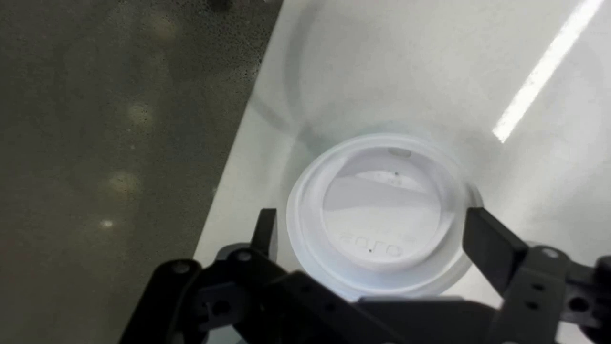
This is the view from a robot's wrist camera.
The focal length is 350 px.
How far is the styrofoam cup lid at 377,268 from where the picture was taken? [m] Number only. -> 0.191
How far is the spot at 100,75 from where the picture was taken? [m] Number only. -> 1.183
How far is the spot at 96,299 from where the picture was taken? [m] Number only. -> 1.573
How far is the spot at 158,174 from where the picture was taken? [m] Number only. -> 1.278
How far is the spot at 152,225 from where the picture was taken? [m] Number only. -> 1.365
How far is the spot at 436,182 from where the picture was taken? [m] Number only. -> 0.171
